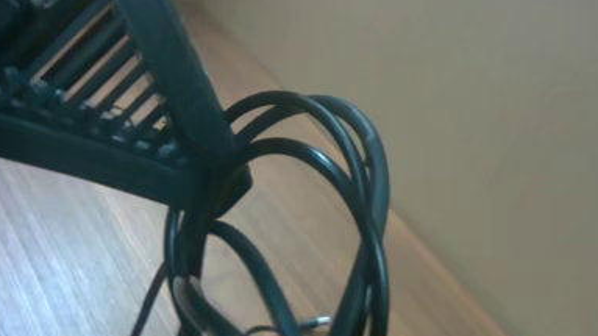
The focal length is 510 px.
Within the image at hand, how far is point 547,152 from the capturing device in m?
0.57

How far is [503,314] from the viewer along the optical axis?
626mm

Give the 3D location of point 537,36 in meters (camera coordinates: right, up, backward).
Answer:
(0.276, 0.152, -0.563)

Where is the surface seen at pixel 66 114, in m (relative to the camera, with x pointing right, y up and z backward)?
(-0.050, 0.011, -0.116)

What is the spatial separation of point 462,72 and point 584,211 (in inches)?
8.96

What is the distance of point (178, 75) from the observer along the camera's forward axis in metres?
0.12

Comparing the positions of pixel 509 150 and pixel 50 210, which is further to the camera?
pixel 509 150

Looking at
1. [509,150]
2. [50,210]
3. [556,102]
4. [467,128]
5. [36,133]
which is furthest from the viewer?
[467,128]

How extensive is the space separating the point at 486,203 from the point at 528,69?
17.5cm

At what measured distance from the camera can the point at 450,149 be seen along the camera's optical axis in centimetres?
66.5

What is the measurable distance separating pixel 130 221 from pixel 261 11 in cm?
52.3

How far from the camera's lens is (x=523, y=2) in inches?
22.45

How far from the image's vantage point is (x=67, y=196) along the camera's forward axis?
0.54m

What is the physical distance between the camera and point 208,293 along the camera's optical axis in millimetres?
504

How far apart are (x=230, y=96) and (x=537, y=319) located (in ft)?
1.80

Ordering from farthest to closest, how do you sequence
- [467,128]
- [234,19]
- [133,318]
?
[234,19]
[467,128]
[133,318]

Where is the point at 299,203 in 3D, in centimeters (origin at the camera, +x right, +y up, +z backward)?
(0.2, -4.8, -66.8)

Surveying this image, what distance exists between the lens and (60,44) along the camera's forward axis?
11.1 cm

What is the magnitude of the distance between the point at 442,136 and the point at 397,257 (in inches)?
6.83

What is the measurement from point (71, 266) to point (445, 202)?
457mm

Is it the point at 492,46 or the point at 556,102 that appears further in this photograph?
the point at 492,46

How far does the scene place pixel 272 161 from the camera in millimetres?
723
